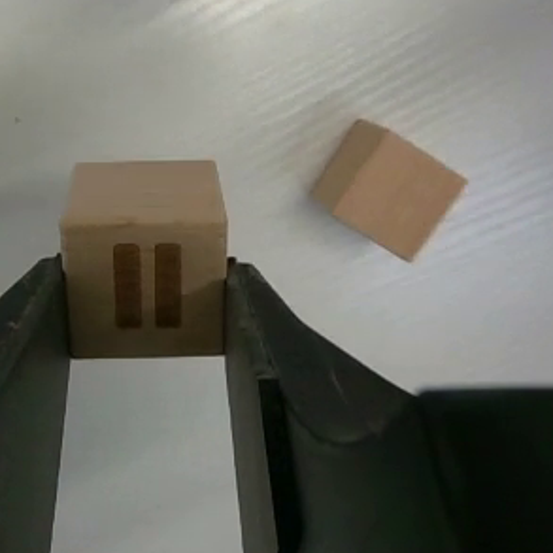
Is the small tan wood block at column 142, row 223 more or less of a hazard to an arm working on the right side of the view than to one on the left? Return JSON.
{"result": "less"}
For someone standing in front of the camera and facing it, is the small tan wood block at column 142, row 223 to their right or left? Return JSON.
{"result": "right"}
